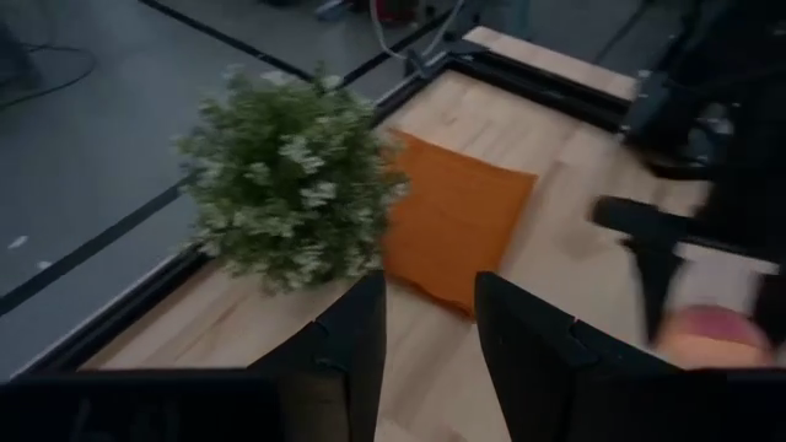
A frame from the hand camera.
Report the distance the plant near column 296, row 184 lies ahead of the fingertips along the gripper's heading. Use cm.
18
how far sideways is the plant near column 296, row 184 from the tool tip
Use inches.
left: 3
